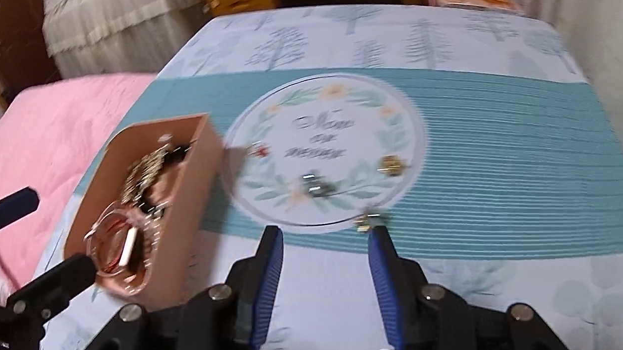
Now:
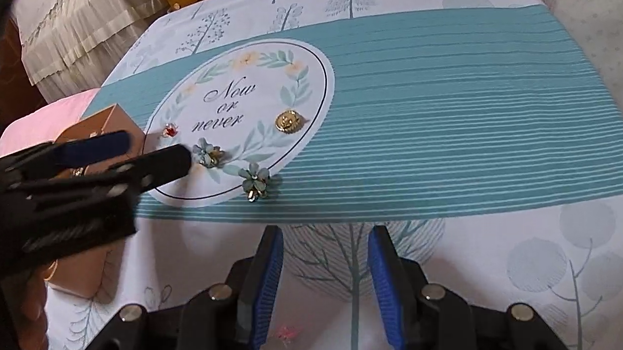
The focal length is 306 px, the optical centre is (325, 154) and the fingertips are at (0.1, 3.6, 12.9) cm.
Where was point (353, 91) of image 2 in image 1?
[443, 146]
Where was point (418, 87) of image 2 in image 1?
[494, 150]
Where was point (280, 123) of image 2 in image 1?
[384, 165]
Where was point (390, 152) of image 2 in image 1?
[474, 204]
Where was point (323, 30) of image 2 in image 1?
[407, 76]
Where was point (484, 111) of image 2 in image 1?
[542, 178]
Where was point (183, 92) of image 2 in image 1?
[266, 110]
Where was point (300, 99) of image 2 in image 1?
[398, 144]
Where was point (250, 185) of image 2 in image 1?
[361, 220]
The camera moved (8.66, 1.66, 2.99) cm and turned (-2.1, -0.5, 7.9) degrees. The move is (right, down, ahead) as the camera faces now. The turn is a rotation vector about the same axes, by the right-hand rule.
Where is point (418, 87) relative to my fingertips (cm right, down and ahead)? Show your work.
Same point in image 1: (494, 150)
Lens distortion: too large to triangulate
Depth ≈ 22.0 cm
Right of the camera ≈ 7.0 cm
Down from the camera ≈ -5.1 cm
Offset = (right, down, depth) − fingertips = (7.0, -5.1, 22.0) − (0.1, 3.6, 12.9) = (6.9, -8.7, 9.1) cm
Between the fingers? no
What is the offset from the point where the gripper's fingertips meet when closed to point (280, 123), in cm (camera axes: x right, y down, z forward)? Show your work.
Same point in image 1: (384, 165)
Lens distortion: small
With the camera's turn undone = (384, 165) rotated by (2.1, 0.5, -7.9) degrees = (387, 145)
Disparity in x = 387 − 280 = 107 px
Pixels from centre = 387 − 325 = 62 px
Depth = (focal length × move right − pixels from centre × move ahead) ÷ disparity = (306 × 8.66 − 62 × 2.99) ÷ 107 = (2649.96 − 185.38) ÷ 107 = 2464.58 ÷ 107 = 23.0 cm
Right of the camera = (x − centre x) × depth ÷ focal length = (280 − 325) × 23.0 ÷ 306 = -3.4 cm
Down from the camera = (y − centre y) × depth ÷ focal length = (123 − 154) × 23.0 ÷ 306 = -2.3 cm
Offset = (right, down, depth) − fingertips = (-3.4, -2.3, 23.0) − (0.1, 3.6, 12.9) = (-3.5, -5.9, 10.1) cm
Between the fingers? no
